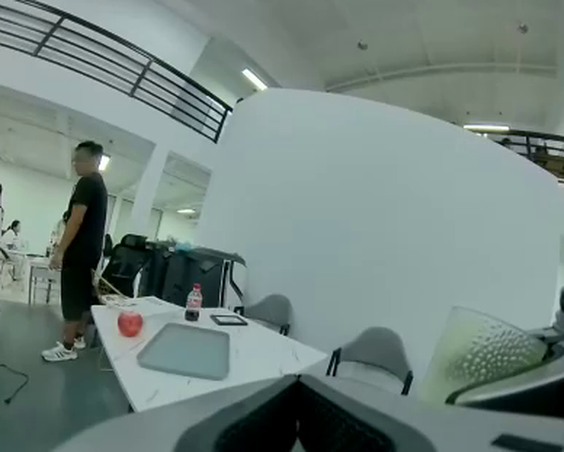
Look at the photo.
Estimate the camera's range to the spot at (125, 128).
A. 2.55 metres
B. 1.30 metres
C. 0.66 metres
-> A
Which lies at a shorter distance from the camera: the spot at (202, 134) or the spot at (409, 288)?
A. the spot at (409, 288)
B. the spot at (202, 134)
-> A
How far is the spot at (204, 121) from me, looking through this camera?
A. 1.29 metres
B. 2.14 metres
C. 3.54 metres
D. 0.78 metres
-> C
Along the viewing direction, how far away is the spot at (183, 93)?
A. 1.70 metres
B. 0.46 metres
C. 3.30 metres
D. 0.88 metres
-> C
